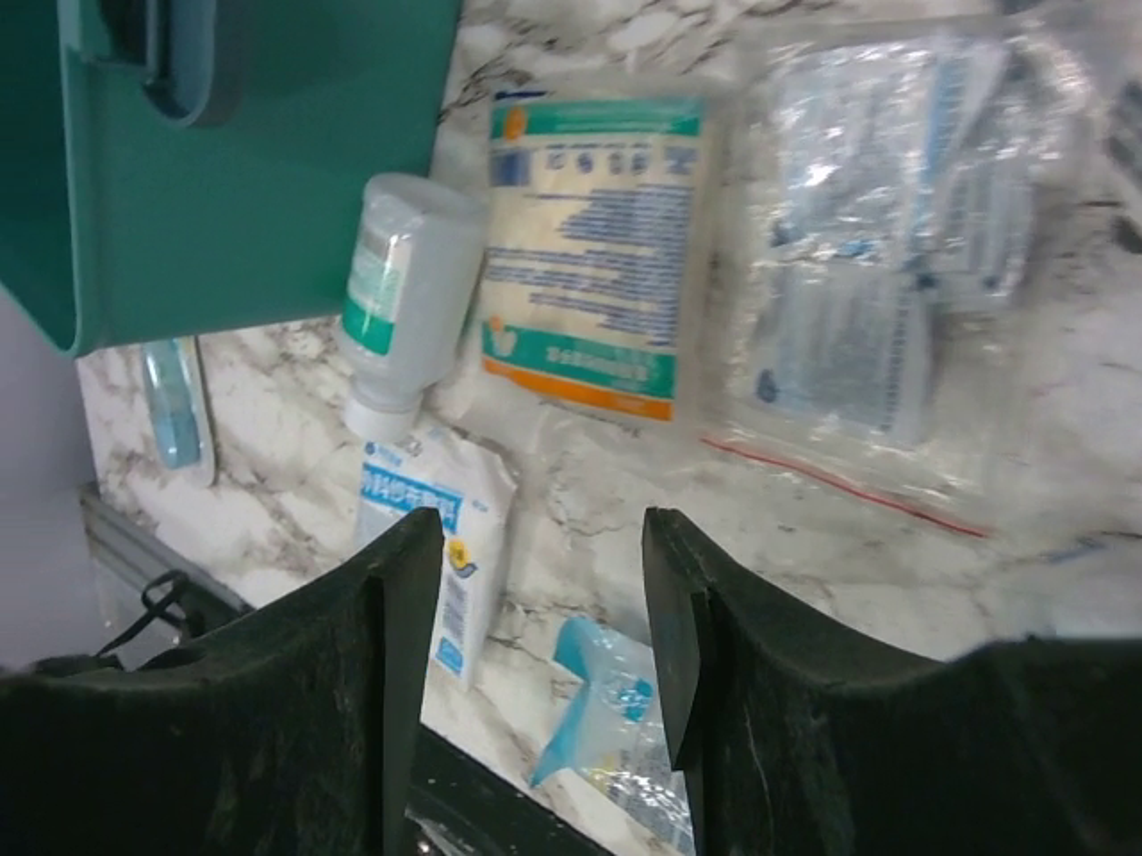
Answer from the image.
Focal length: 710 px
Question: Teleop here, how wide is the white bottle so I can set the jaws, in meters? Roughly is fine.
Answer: 0.04 m

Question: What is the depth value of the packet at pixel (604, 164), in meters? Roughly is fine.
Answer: 0.20 m

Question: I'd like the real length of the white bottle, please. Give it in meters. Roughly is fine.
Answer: 0.10 m

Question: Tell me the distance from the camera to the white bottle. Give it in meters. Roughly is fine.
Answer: 0.24 m

